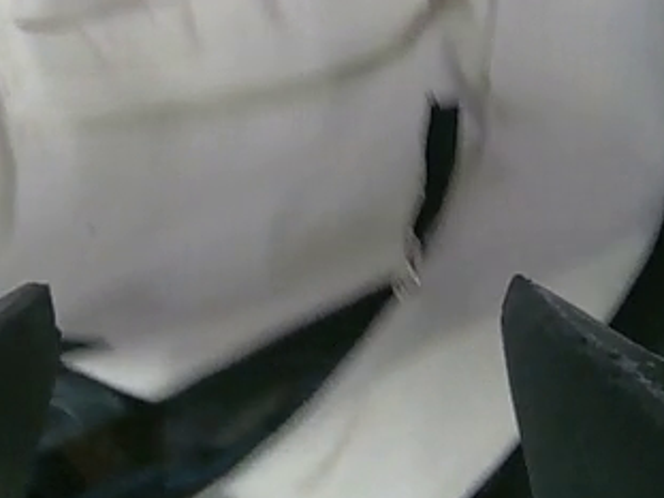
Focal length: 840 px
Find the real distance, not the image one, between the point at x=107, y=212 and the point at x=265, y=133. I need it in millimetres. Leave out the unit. 93
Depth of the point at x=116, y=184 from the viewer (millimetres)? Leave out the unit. 340
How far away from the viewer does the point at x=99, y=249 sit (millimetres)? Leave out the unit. 350
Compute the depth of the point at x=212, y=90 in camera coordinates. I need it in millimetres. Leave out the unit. 293
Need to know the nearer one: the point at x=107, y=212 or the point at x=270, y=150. point at x=270, y=150
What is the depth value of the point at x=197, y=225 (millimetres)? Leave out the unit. 302
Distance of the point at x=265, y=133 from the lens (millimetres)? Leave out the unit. 291
